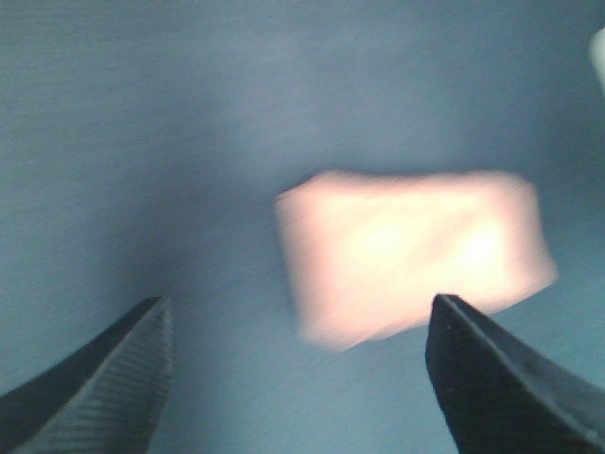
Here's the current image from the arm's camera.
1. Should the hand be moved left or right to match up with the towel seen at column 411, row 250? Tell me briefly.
To center on the towel seen at column 411, row 250, the arm must translate right.
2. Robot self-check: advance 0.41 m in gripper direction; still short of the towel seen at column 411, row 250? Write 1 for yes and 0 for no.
0
